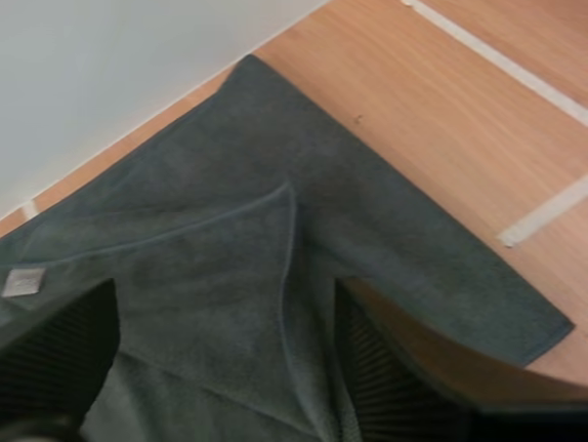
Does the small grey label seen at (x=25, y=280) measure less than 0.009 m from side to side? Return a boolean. false
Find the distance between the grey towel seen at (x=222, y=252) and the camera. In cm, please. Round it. Roughly 32 cm.
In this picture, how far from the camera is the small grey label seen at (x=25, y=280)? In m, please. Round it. 0.36 m from the camera.
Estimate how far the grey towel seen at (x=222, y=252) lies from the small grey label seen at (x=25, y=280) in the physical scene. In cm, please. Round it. Looks like 19 cm.
